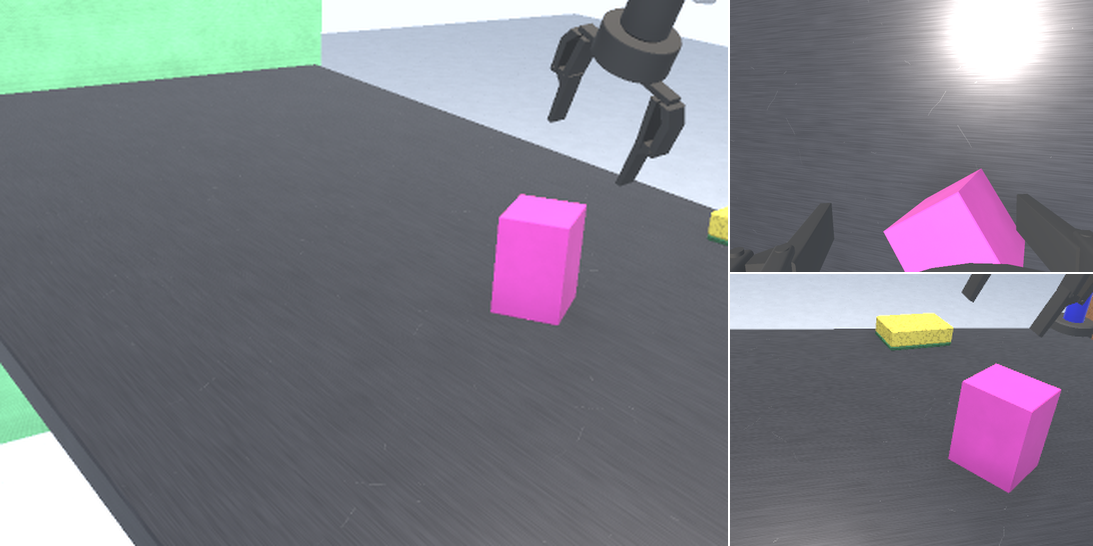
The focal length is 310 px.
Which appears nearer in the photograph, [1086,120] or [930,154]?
[1086,120]

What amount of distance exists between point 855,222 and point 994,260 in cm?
19.3

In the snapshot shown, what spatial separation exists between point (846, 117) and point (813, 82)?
61mm

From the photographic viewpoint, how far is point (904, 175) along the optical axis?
0.325 meters

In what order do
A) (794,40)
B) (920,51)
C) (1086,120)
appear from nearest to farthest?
(1086,120)
(920,51)
(794,40)

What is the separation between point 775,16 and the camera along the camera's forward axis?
375mm

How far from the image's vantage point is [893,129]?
327 millimetres

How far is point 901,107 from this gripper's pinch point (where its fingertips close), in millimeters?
180

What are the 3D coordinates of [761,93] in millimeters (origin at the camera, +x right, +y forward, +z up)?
(-189, 391, 53)

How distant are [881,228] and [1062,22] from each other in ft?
0.874

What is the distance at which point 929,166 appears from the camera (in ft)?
1.032

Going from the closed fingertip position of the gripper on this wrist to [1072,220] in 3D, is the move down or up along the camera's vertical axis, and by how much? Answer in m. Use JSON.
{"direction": "down", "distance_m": 0.033}

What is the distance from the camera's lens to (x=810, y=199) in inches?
14.69

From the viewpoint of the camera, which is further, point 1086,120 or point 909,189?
point 909,189

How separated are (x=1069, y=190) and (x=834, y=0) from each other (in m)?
0.306

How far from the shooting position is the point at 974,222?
20.2 centimetres

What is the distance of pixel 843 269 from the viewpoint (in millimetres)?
362

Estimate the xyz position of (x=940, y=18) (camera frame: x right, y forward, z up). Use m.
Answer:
(0.028, 0.301, 0.113)

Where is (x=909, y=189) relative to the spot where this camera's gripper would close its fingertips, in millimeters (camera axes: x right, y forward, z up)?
(-9, 167, -14)

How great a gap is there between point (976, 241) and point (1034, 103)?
5.43 inches

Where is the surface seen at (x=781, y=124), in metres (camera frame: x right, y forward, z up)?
(-0.160, 0.382, 0.014)

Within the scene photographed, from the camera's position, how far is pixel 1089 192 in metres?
0.263

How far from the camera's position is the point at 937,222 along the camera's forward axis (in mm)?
212

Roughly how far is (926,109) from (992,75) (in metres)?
0.071

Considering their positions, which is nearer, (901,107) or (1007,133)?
(1007,133)

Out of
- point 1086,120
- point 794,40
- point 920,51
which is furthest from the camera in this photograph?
point 794,40

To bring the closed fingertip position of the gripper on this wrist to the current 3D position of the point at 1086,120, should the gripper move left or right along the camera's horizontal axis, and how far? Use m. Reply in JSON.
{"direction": "right", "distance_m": 0.140}
